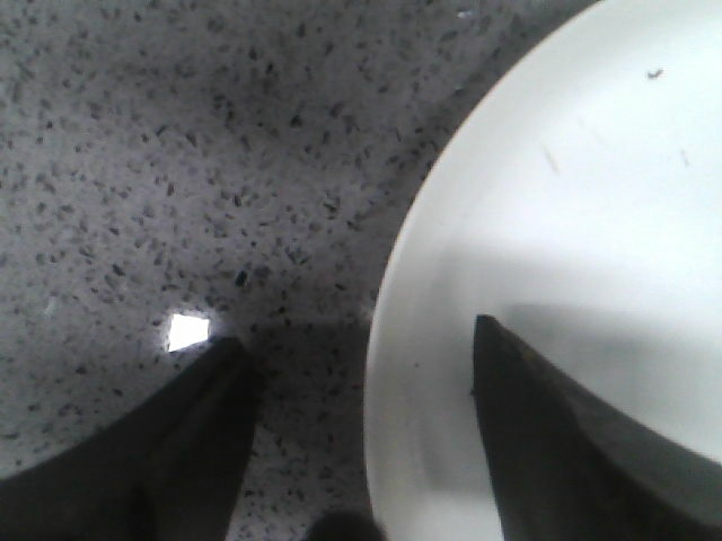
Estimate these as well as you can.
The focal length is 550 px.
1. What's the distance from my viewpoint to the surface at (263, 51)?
About 123 mm
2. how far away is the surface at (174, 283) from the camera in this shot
About 125 mm
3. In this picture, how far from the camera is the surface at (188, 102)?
About 123 mm
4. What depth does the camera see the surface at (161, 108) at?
About 123 mm
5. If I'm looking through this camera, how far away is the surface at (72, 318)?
About 124 mm
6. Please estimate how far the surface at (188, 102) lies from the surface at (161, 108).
About 6 mm
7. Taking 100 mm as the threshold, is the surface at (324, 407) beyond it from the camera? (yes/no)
Yes
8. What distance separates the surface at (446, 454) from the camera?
About 127 mm
